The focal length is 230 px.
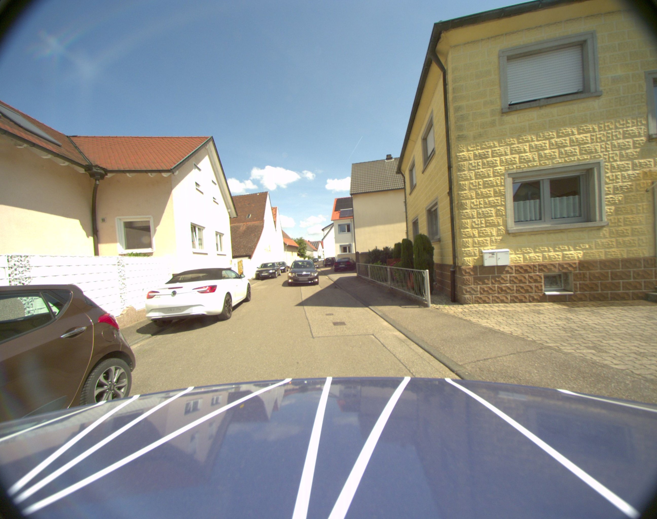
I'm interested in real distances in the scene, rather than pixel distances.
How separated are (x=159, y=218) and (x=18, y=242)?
3.45 meters

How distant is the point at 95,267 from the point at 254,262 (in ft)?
52.0

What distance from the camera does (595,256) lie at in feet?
17.0

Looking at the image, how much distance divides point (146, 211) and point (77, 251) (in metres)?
2.47

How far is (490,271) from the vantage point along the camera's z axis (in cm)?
550

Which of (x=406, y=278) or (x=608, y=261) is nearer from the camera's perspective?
(x=608, y=261)

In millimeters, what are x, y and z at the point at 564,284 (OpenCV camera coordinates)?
(5573, 546, 5480)

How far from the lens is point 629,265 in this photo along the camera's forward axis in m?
5.05

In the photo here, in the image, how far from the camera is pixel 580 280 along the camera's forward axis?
17.1ft

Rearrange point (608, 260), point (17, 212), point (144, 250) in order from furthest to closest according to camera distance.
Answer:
1. point (144, 250)
2. point (17, 212)
3. point (608, 260)

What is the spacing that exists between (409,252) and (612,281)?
5.83m

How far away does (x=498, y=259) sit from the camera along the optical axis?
215 inches

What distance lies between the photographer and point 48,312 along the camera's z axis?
2167 millimetres

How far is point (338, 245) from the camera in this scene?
1265 inches

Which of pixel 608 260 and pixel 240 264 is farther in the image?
pixel 240 264

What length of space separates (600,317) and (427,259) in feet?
12.2

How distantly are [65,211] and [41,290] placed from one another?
500cm

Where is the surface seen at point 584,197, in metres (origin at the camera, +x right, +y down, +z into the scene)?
(5.90, -1.50, 5.34)

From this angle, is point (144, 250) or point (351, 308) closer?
point (351, 308)

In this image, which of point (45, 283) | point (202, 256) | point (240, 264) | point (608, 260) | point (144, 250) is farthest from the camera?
point (240, 264)

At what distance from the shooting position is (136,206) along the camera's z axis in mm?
8775

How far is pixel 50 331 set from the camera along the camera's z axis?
2.12m

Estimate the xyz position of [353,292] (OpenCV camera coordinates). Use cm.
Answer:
(107, 138, 1034)
